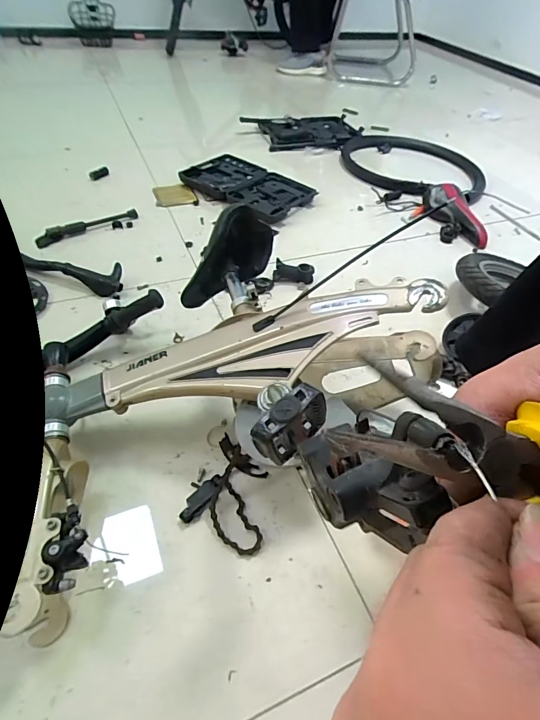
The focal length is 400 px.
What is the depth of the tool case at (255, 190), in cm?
127.1
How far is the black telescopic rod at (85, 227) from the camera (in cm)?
105.7
